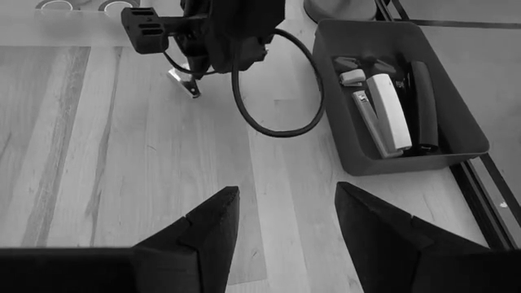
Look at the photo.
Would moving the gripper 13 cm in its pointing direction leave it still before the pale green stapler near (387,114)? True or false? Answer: True.
